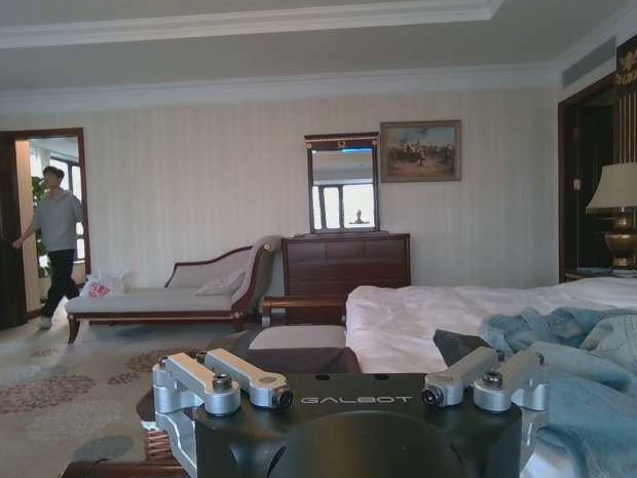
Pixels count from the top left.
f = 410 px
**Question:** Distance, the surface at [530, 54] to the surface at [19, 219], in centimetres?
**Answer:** Approximately 556.9 centimetres.

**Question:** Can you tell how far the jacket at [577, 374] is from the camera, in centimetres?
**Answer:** The depth is 64.6 centimetres.

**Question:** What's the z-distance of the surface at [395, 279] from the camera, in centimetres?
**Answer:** I'd say 369.0 centimetres.

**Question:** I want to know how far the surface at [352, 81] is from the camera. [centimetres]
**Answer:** 415.5 centimetres or so.

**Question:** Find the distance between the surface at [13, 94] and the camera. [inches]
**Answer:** I'd say 169.7 inches.

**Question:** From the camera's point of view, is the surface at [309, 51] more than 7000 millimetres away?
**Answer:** Nope

